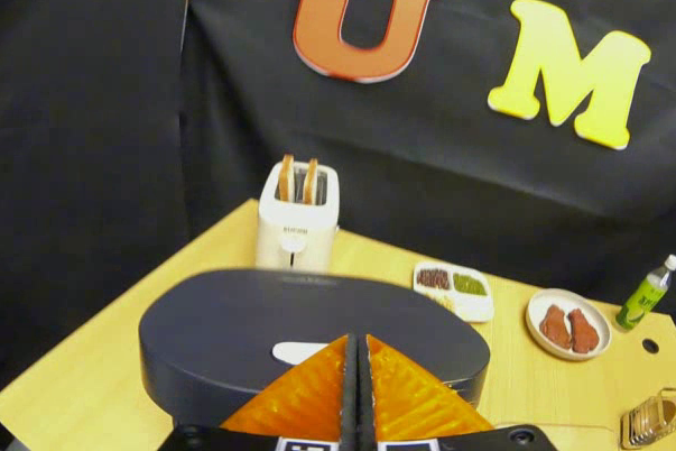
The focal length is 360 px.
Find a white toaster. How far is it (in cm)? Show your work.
Location: (297, 219)
Edges: (257, 211), (337, 217)
Apparent size = sqrt((337 - 257)^2 + (217 - 211)^2) = 80 px
Physical size ≈ 11.2 cm
Distance from the camera = focal length * physical size / apparent size = 360 * 11.2 / 80 = 50.4 cm
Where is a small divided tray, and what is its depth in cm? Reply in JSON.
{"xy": [453, 288], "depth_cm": 61.6}
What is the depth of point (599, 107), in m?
0.629
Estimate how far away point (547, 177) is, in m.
0.712
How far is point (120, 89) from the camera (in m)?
0.571
